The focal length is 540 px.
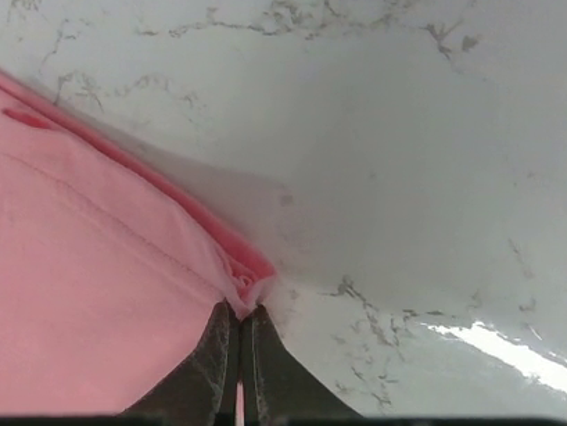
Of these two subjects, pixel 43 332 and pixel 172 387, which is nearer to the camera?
pixel 172 387

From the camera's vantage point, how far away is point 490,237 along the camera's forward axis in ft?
0.449

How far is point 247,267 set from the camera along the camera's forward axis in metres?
0.164

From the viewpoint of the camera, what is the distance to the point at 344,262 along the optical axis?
15.4 cm

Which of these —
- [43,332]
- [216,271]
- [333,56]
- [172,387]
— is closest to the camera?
[172,387]

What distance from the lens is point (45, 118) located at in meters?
0.177

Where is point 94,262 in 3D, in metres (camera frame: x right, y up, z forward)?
(-0.066, -0.017, 0.184)

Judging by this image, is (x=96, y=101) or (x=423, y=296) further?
(x=96, y=101)

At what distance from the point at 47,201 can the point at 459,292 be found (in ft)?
0.451

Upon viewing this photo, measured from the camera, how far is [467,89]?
5.08 inches

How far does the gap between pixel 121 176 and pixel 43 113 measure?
3.7 centimetres

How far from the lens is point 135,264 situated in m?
0.176

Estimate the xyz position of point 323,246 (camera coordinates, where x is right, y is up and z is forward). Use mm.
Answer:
(11, -10, 154)

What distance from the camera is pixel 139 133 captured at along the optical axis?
16.7 cm

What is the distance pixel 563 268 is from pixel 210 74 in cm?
10.3

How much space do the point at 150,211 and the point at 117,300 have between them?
0.038 meters

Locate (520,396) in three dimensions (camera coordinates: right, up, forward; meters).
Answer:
(0.063, -0.049, 0.146)

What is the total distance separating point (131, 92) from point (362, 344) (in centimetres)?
10.2

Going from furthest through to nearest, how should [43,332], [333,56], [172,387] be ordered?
[43,332], [333,56], [172,387]

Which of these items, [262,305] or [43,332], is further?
[43,332]

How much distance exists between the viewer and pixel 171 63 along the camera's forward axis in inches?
6.12

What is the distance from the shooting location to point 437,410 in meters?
0.156

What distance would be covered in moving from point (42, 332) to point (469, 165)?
0.549 ft
